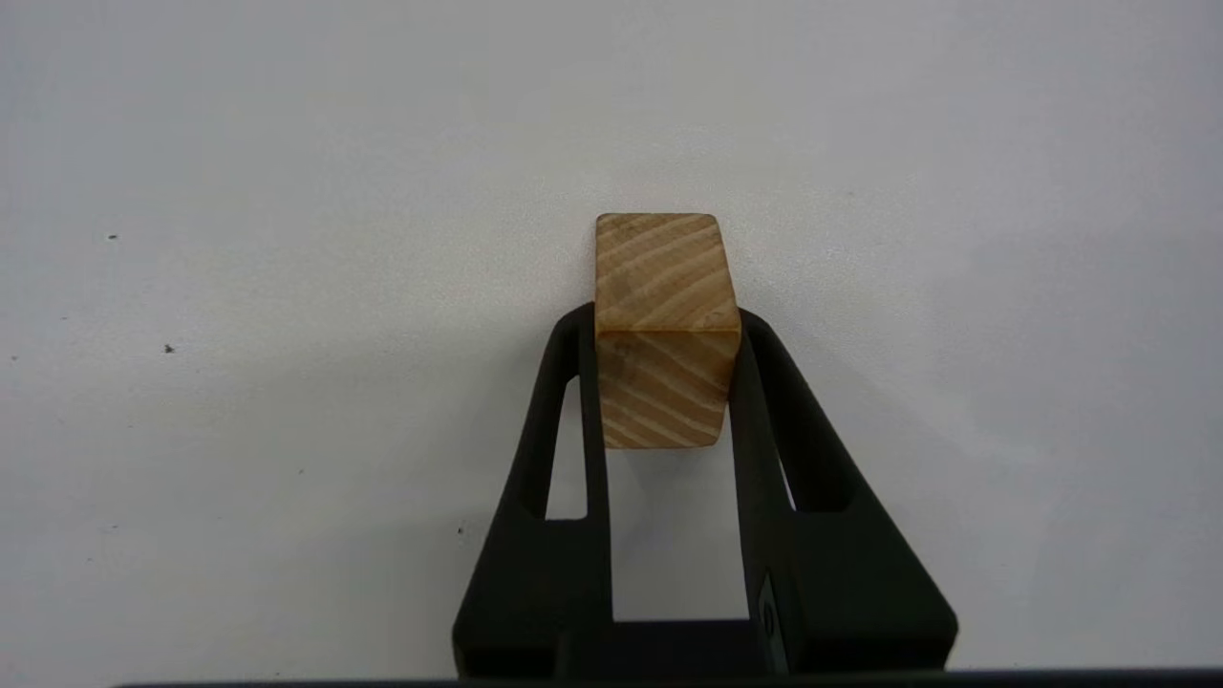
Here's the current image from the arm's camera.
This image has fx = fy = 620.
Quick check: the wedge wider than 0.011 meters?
yep

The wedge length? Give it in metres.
0.05

